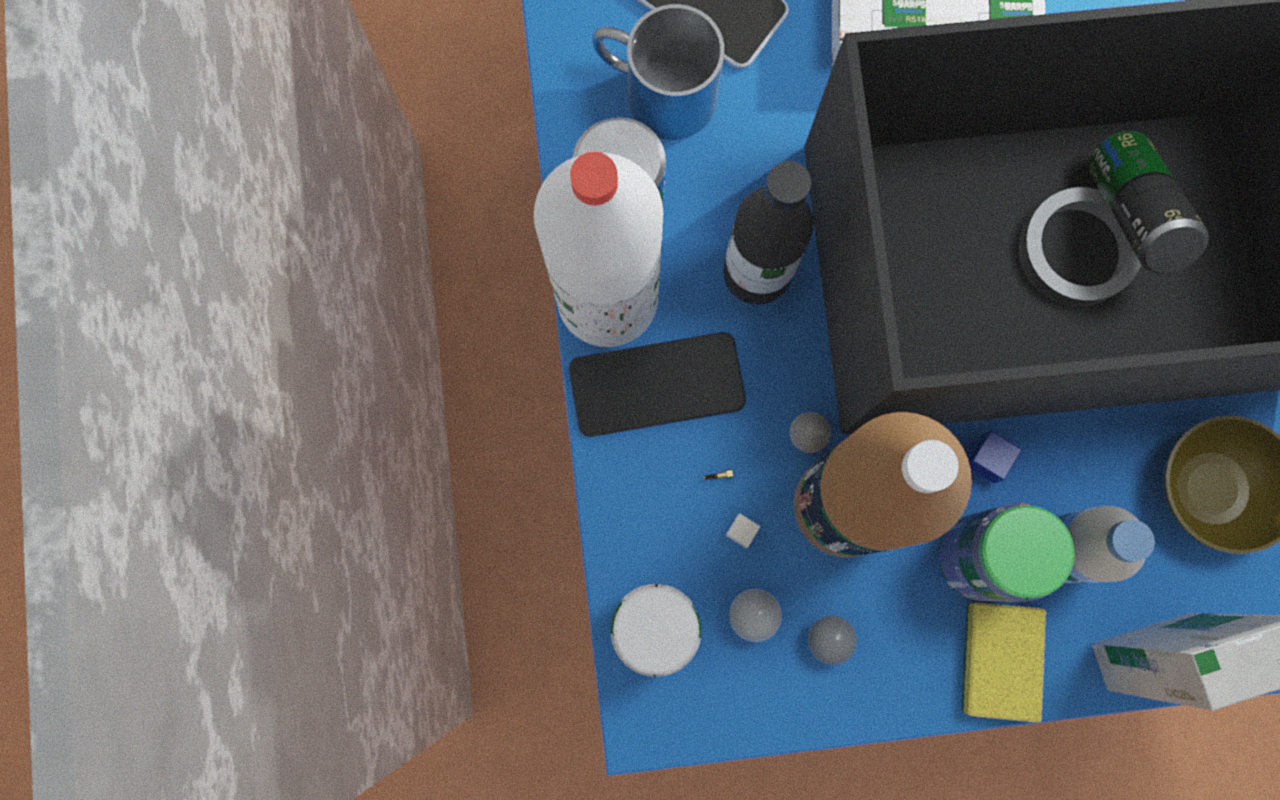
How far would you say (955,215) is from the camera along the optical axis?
1.065 meters

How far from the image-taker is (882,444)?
0.770 m

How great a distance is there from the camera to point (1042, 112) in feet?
3.394

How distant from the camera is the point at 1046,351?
1.046 metres

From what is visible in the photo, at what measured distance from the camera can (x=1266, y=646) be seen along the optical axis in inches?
32.46

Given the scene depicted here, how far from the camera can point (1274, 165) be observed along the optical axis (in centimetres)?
100.2

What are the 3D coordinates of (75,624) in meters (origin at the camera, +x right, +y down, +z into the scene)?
(-0.284, 0.113, 0.609)

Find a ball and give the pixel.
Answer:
(832, 640)

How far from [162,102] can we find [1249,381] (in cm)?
84.2

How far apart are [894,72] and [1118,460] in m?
0.386

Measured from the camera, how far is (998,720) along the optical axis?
0.999 metres

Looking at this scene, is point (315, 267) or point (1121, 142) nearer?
point (1121, 142)

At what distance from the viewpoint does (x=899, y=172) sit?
1.072 meters

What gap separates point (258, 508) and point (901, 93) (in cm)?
59.9

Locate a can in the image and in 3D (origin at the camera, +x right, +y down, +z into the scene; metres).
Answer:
(1147, 203), at (0.400, -0.155, 0.954)

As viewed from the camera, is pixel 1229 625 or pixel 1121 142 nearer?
pixel 1229 625

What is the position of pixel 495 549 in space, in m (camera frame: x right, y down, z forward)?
(-0.232, 0.240, 1.947)

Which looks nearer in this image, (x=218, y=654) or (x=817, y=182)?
(x=218, y=654)

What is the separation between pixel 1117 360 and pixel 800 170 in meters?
0.251
